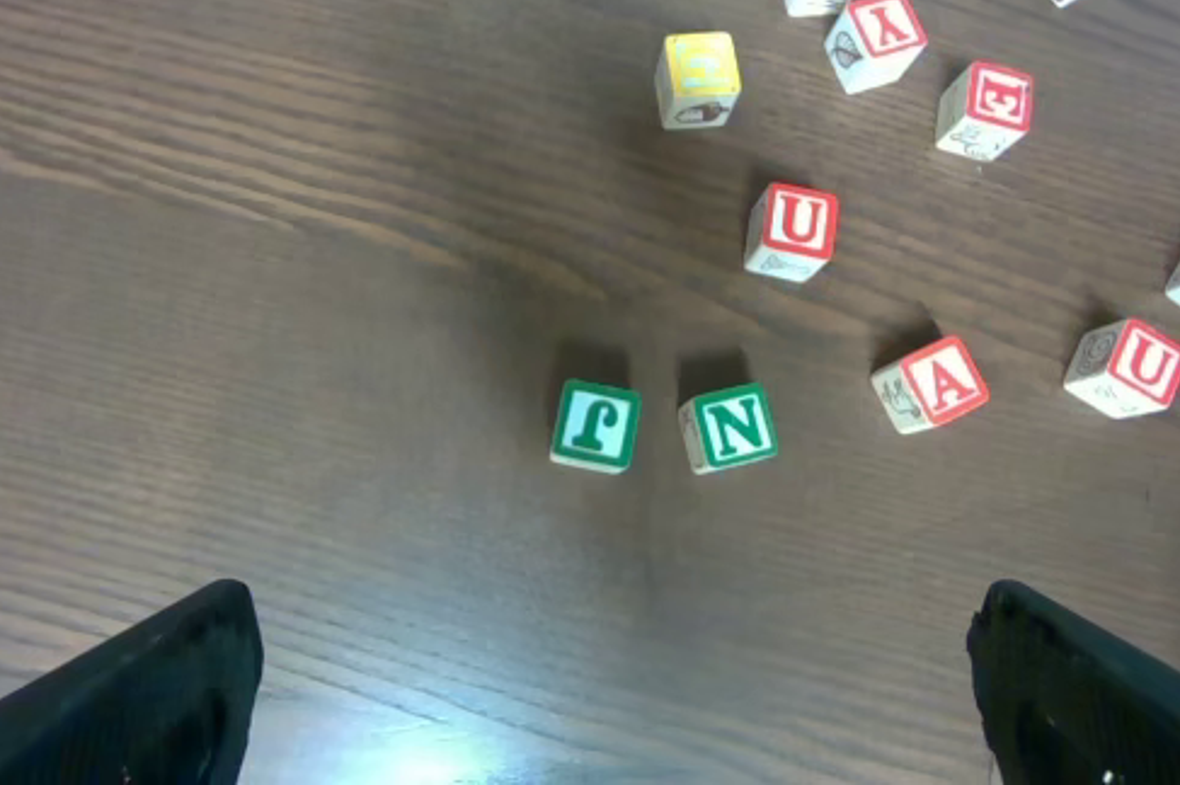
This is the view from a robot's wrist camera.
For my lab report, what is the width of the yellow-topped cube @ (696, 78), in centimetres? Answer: 3.7 centimetres
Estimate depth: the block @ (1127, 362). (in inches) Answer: 13.1 inches
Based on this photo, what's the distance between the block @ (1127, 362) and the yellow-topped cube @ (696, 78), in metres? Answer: 0.221 metres
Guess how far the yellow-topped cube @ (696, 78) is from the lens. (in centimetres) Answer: 34.6 centimetres
